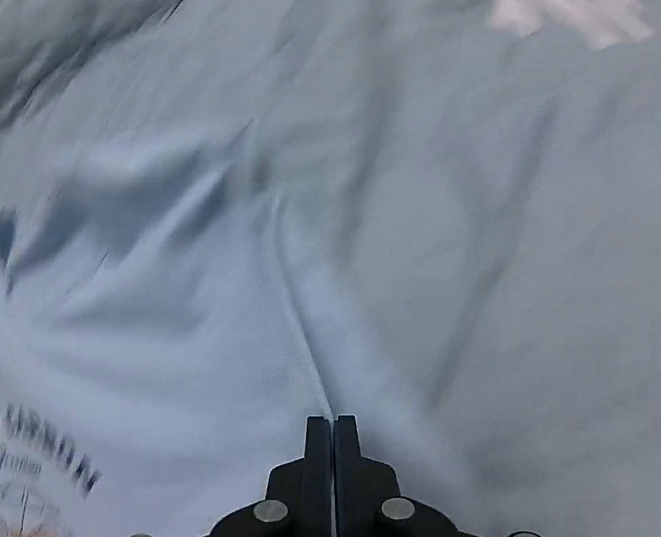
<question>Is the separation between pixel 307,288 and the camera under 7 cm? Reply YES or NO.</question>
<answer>NO</answer>
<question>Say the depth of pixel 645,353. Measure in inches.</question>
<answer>5.0 in</answer>
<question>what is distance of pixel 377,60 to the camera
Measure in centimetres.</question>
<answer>21.1 cm</answer>
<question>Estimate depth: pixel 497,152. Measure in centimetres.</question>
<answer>17.9 cm</answer>
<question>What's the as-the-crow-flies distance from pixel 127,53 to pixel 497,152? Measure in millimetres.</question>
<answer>377 mm</answer>
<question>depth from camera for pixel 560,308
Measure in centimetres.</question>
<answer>14.4 cm</answer>
